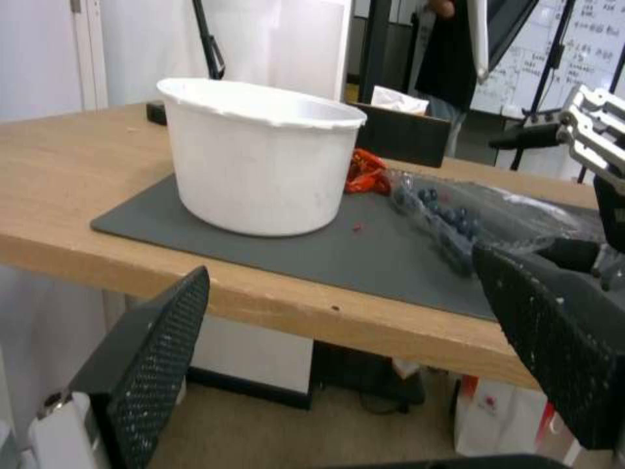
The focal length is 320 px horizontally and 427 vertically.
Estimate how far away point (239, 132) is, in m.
0.261
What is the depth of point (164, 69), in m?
0.874
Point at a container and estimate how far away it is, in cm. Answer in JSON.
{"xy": [261, 152], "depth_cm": 26.8}
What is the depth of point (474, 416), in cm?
102.2
